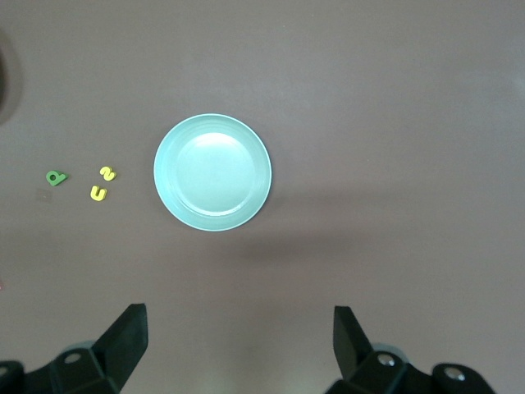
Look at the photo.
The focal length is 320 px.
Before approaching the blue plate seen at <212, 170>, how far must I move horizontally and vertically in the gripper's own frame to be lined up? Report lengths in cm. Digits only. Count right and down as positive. [-7.7, -6.3]
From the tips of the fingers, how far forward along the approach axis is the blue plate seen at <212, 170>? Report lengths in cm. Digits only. 40.2
